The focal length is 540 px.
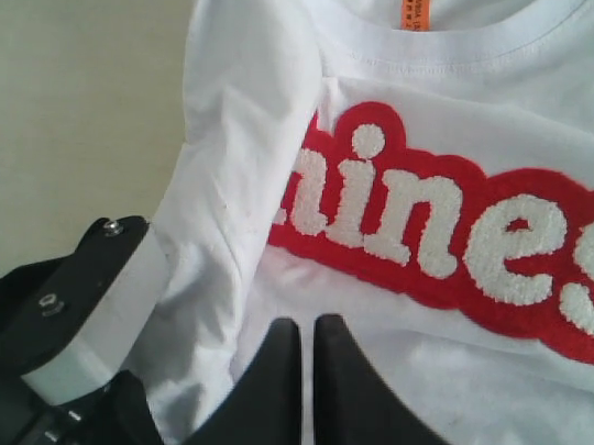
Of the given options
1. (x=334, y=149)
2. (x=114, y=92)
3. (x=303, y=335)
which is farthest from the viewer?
(x=114, y=92)

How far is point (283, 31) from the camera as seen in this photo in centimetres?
25.6

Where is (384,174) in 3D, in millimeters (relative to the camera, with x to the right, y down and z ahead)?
(43, -24, 262)

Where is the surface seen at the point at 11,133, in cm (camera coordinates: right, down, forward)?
(-20.4, -6.4, 39.2)

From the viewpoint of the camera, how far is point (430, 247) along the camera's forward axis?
0.806ft

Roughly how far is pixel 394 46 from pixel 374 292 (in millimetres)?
132

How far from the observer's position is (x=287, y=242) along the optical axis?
284 mm

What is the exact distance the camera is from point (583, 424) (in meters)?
0.22

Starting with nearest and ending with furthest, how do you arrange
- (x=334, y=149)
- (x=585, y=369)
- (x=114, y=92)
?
1. (x=585, y=369)
2. (x=334, y=149)
3. (x=114, y=92)

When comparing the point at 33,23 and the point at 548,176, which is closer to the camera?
the point at 548,176

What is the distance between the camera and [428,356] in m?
0.25

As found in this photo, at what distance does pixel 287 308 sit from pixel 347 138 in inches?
3.63

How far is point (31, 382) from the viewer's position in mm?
152

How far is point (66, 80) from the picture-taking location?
38.4 cm

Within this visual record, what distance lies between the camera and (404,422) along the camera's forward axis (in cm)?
7.7

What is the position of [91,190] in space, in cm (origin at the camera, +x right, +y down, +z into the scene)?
(-13.4, -2.1, 35.6)

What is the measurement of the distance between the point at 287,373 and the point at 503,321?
0.532 ft

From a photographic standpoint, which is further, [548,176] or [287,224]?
[287,224]

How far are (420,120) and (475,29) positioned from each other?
2.25 inches

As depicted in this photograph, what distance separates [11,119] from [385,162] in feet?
0.94

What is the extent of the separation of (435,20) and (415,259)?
0.434ft

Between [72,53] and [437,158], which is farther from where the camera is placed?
[72,53]

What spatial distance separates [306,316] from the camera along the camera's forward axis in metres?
0.28
